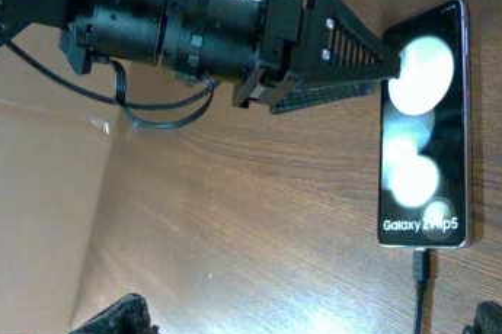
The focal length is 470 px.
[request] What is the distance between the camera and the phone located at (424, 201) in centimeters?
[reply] It's roughly 30.8cm from the lens.
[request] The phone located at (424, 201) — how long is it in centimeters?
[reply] Best guess, 16.4cm.
